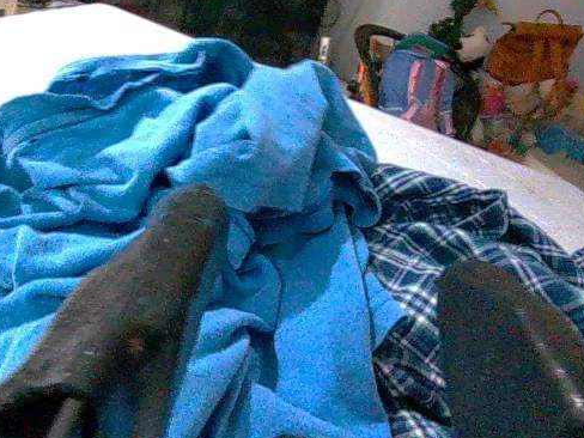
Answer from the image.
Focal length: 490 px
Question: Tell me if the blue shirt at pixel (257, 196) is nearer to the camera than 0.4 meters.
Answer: Yes

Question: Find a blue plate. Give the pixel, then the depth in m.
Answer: Not in frame

